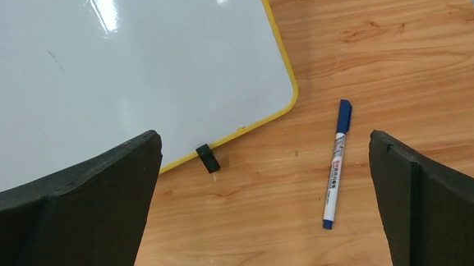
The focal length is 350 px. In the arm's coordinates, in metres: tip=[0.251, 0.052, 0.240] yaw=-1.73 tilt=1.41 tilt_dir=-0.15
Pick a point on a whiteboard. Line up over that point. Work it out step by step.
Whiteboard: at (106, 35)
Going straight down, the gripper lands at: (292, 234)
Error right in the image: about -0.150 m
Error up in the image: about 0.137 m
Image right, in the arm's axes = (cos(yaw), sin(yaw)) = (cos(-1.73), sin(-1.73)) = (-0.159, -0.987)
Image up, in the arm's axes = (-sin(yaw), cos(yaw)) = (0.987, -0.159)
Move = error right * image right + error up * image up = -0.150 * (-0.159, -0.987) + 0.137 * (0.987, -0.159) = (0.159, 0.126) m
Goal = tip + move = (0.251, 0.052) + (0.159, 0.126) = (0.410, 0.178) m
Length of the move = sqrt(0.159^2 + 0.126^2) = 0.203 m
Lined up before the move (within 0.02 m)? 0.203 >= 0.02, so no
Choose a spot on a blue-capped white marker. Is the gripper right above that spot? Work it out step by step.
Blue-capped white marker: at (346, 107)
Going straight down, the gripper lands at: (292, 234)
Error right in the image: about 0.063 m
Error up in the image: about 0.131 m
Image right, in the arm's axes = (cos(yaw), sin(yaw)) = (cos(-1.73), sin(-1.73)) = (-0.159, -0.987)
Image up, in the arm's axes = (-sin(yaw), cos(yaw)) = (0.987, -0.159)
Move = error right * image right + error up * image up = 0.063 * (-0.159, -0.987) + 0.131 * (0.987, -0.159) = (0.119, -0.083) m
Goal = tip + move = (0.251, 0.052) + (0.119, -0.083) = (0.370, -0.031) m
Length of the move = sqrt(0.119^2 + (-0.083)^2) = 0.145 m
Lined up (within 0.02 m)? 0.145 >= 0.02, so no
